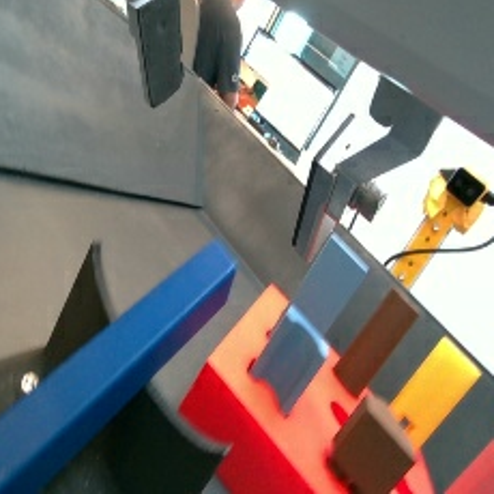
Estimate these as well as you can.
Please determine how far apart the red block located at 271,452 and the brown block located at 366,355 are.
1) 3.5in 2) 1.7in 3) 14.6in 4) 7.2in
4
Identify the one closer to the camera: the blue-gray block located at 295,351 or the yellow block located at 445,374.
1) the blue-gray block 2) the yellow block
1
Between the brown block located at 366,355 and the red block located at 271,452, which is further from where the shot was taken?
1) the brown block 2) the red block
1
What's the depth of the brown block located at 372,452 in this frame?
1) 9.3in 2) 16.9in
1
